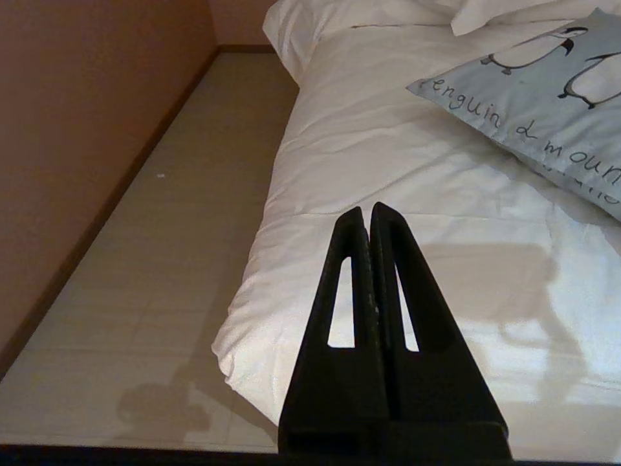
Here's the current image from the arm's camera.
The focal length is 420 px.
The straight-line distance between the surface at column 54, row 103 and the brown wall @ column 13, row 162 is 22 cm.
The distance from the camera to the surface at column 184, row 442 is 93 cm.
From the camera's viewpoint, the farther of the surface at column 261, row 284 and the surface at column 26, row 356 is the surface at column 26, row 356.
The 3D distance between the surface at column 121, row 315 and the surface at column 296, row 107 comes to 77 cm.
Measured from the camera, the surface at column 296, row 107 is 79 cm away.
